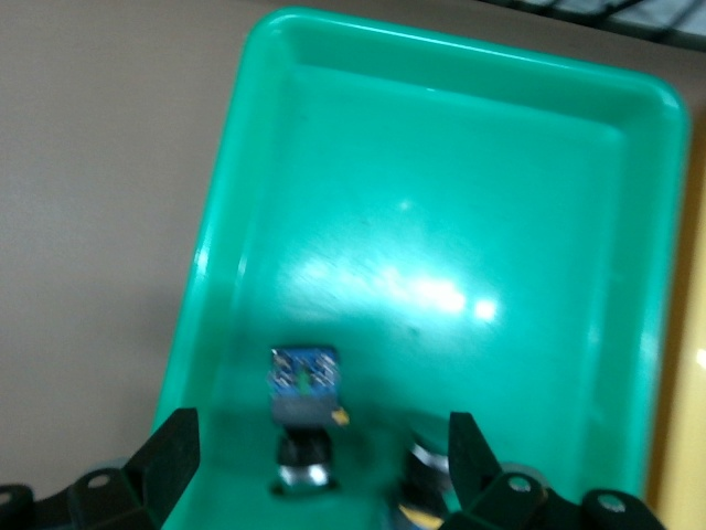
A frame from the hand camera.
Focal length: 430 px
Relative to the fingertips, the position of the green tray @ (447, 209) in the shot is higher.
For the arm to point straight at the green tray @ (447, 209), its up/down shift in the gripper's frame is 3.3 inches up.
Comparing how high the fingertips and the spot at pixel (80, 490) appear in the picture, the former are higher.
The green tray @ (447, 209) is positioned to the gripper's right.
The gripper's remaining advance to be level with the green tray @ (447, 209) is 3.9 inches.
